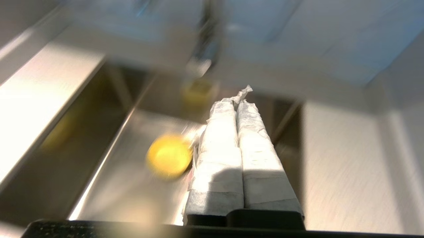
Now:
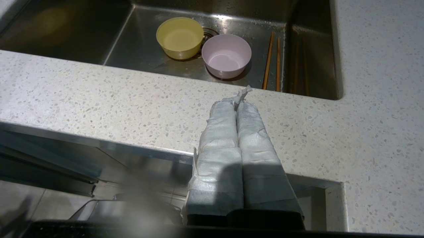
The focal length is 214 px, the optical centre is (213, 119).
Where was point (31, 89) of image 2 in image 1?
out of view
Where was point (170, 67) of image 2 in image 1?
[155, 187]
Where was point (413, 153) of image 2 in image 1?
out of view
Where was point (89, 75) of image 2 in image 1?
out of view
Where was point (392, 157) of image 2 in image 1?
out of view
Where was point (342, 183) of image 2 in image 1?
out of view
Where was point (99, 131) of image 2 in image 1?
out of view
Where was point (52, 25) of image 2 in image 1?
[45, 165]
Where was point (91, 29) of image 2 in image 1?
[84, 151]
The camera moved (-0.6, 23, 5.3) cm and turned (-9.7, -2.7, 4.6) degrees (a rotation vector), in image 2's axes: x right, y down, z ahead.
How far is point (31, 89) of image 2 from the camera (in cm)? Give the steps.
Same point in image 1: out of view, so can't triangulate
Depth ≈ 26.7 cm
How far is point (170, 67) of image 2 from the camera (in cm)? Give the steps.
Same point in image 1: (155, 187)
Lens distortion: small
Corrected for the turn = (155, 187) rotated by (9.7, 2.7, -4.6) degrees = (172, 152)
Shift in y = 152 - 67 = 85 px
Pixels from centre = 152 - 119 = 33 px
Depth = (focal length * move down - pixels from centre * move ahead) / shift = (214 * 23 - 33 * 5.3) / 85 = (4922 - 174.9) / 85 = 4747.1 / 85 = 55.8 cm
